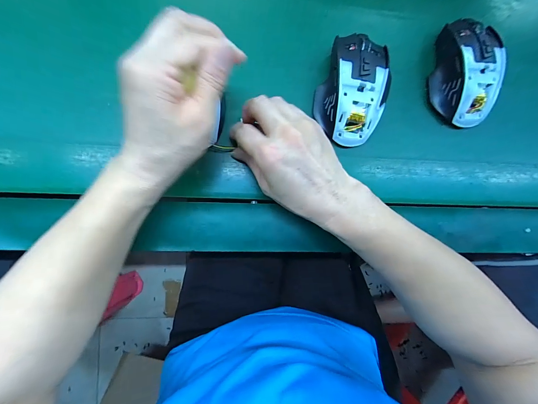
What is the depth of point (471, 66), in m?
0.267
